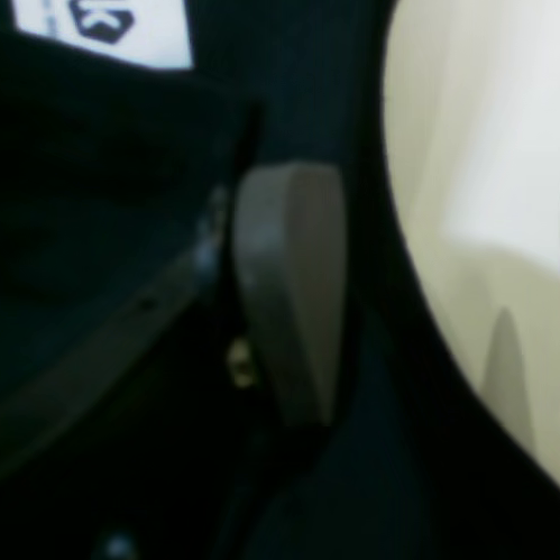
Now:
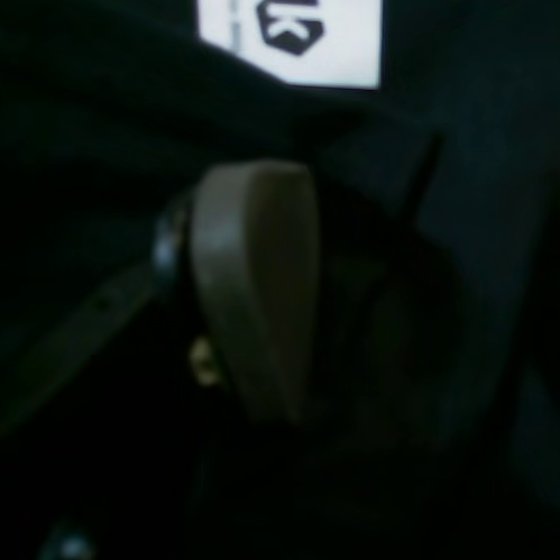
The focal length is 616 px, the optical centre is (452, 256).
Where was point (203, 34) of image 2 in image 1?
[21, 28]
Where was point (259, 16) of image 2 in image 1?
[72, 10]
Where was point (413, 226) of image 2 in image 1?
[223, 172]
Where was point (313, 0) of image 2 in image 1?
out of view
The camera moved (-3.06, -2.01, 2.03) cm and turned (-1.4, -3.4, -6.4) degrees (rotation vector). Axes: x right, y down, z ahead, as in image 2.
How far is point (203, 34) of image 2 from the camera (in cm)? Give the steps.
Match in image 1: (21, 28)
Lens distortion: small
Without the rotation = (21, 28) rotated by (1.4, 3.4, 6.4) degrees = (97, -24)
Shift in x = 97 - 203 = -106 px
Pixels from centre = 97 - 452 = -355 px
Depth = (focal length * move right - pixels from centre * move ahead) / shift = (616 * (-3.06) - (-355) * 2.03) / (-106) = (-1884.96 - (-720.65)) / (-106) = -1164.31 / (-106) = 11.0 cm
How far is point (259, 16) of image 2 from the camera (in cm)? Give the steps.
Match in image 1: (72, 10)
Lens distortion: small
Without the rotation = (72, 10) rotated by (1.4, 3.4, 6.4) degrees = (146, -37)
Shift in x = 146 - 259 = -113 px
Pixels from centre = 146 - 452 = -306 px
Depth = (focal length * move right - pixels from centre * move ahead) / shift = (616 * (-3.06) - (-306) * 2.03) / (-113) = (-1884.96 - (-621.18)) / (-113) = -1263.78 / (-113) = 11.2 cm
